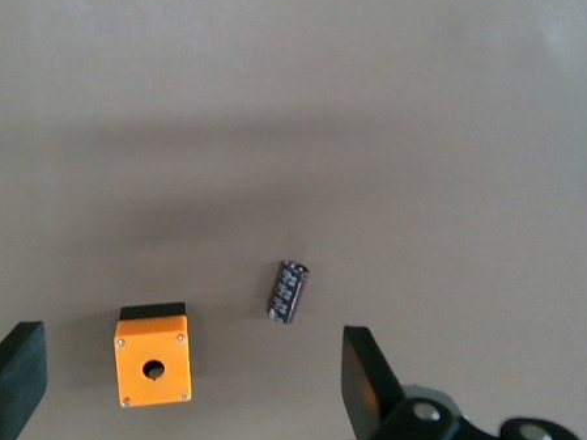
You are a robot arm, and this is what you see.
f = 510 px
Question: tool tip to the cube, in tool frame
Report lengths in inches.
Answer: Move 2.5 inches left, 7.1 inches down and 12.5 inches forward.

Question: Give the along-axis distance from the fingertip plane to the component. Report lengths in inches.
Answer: 14.5 inches forward.

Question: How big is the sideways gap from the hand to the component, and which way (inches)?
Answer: From here, 2.9 inches right.

